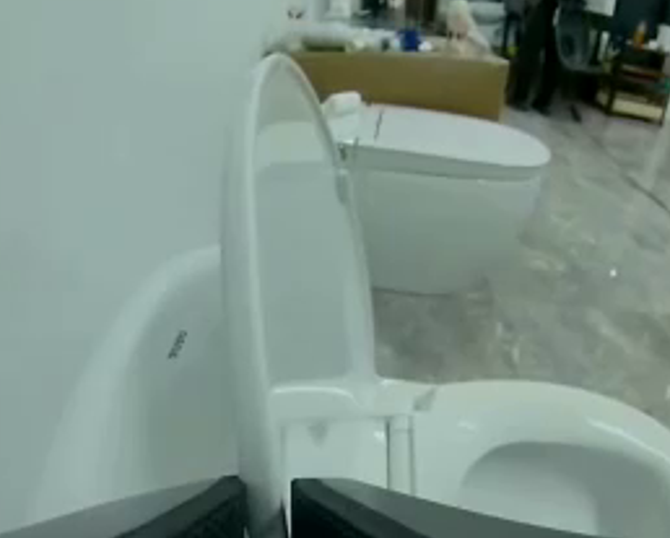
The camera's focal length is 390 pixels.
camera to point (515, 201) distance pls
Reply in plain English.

Relative to the camera, point (515, 201) sits at a depth of 41.2 in.

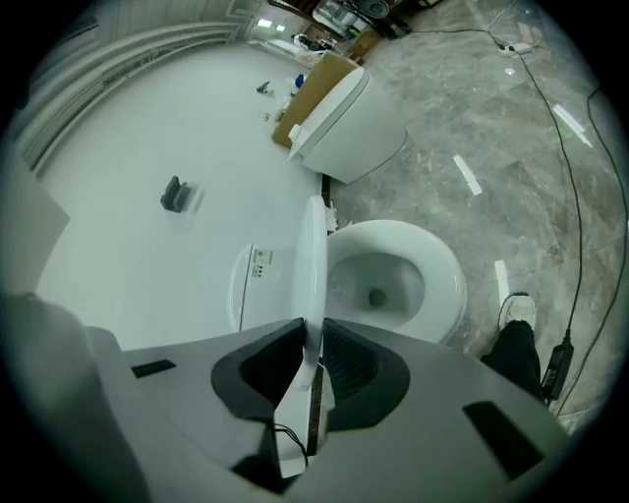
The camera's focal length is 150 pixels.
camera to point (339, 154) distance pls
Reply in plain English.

Relative to the camera, point (339, 154) sits at a depth of 31.7 in.

